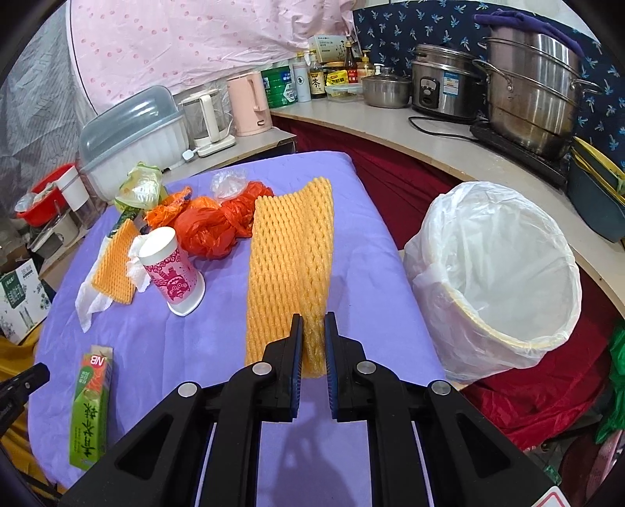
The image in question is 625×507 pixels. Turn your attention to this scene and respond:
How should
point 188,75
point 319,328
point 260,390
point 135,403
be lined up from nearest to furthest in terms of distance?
point 260,390
point 319,328
point 135,403
point 188,75

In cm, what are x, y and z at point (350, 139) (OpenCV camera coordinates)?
(10.4, -34.7, 61.6)

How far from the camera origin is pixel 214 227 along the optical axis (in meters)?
0.289

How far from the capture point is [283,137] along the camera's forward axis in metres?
0.722

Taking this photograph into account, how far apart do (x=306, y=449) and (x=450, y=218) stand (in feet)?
1.013

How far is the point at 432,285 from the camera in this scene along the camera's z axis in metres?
0.235

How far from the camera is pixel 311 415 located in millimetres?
176

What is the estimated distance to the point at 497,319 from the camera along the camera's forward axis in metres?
0.358

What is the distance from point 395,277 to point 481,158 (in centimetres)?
38.7

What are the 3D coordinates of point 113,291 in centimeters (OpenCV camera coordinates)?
(-27.9, 4.0, 25.0)

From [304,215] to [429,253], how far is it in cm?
16.2

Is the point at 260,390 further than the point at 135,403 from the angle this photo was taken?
No

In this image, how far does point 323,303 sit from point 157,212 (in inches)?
13.23

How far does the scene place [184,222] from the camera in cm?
26.9

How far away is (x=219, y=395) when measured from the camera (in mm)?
70

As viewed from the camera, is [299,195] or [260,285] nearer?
[260,285]

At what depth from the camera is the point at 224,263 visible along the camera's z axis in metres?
0.306

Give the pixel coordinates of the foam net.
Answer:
[291, 269]
